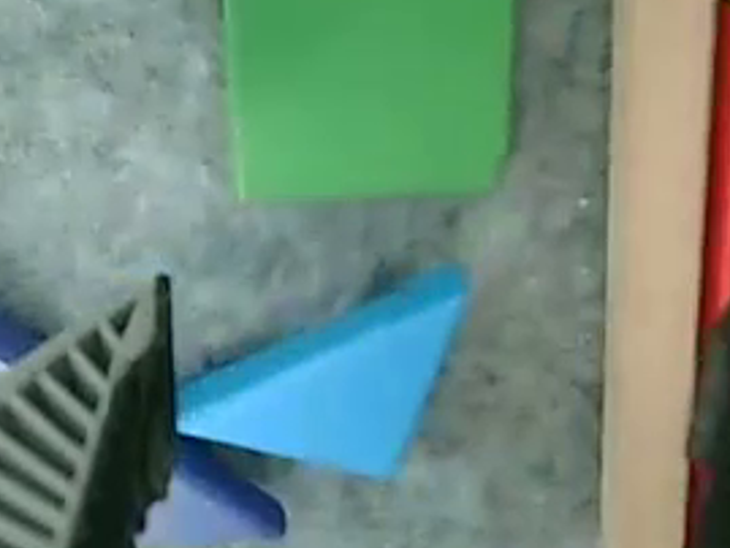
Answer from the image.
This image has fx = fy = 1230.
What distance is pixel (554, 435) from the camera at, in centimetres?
Pixel (554, 435) sits about 17.9 centimetres away.

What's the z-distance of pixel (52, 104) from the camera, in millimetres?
That's 151 millimetres.

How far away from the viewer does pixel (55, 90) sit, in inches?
It's about 5.9 inches away.

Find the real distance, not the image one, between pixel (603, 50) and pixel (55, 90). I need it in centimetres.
Straight line: 7.3 centimetres.

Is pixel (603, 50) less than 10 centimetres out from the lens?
No

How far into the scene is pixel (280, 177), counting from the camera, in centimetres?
Somewhere near 15.6 centimetres.

